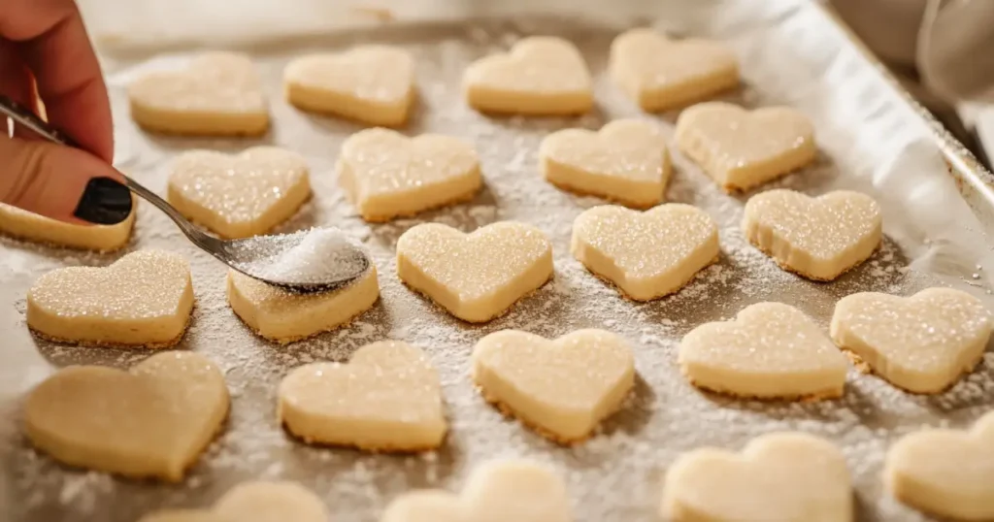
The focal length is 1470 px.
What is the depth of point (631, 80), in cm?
47.7
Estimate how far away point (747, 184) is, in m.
0.434
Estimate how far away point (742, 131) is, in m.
0.445
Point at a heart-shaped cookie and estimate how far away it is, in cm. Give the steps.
Location: (129, 415)
Edges: (24, 426), (226, 406)
Size in pixels = √((226 - 24)² + (426 - 406)²) = 203 px
Actual size ≈ 4.7 cm
Distance from the camera = focal length × actual size / size in pixels = 1470 × 4.7 / 203 = 34.0 cm
